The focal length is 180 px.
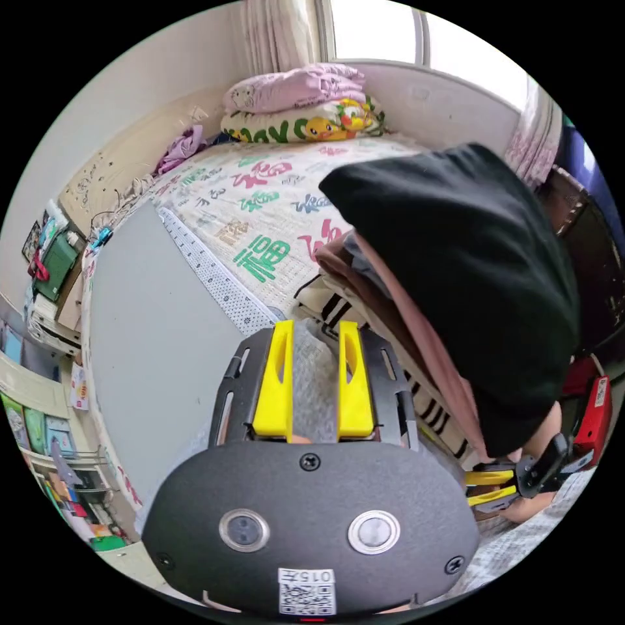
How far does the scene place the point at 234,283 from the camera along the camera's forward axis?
333 millimetres

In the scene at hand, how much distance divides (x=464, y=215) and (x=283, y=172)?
646mm

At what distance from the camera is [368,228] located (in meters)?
0.177

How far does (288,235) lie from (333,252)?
0.173 meters

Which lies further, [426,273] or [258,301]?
[258,301]

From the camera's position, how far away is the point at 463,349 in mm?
148

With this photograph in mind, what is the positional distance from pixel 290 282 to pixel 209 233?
1.003 ft

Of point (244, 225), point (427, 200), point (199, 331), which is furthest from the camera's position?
point (244, 225)

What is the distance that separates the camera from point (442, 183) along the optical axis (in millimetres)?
142

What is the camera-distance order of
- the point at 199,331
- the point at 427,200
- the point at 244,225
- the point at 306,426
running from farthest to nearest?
the point at 244,225 > the point at 199,331 > the point at 306,426 > the point at 427,200

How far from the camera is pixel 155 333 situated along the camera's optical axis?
0.963 feet

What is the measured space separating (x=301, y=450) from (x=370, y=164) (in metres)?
0.259

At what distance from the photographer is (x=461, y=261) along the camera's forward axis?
13.3 cm

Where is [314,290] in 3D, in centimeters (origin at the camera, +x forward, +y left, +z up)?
(29.9, 0.2, 4.5)

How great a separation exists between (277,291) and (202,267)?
205 millimetres

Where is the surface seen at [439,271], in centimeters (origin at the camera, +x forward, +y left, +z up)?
(14.7, -11.8, 4.5)

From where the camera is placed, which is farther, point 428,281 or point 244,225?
point 244,225

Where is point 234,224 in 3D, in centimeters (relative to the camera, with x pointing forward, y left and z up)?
(41.9, 21.3, 24.8)

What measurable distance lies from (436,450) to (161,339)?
1.686ft

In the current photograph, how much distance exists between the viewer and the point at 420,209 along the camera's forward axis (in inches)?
5.57

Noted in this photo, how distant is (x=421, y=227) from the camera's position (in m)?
0.146

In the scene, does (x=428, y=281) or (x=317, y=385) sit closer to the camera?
(x=428, y=281)

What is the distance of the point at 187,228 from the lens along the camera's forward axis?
17.57 inches
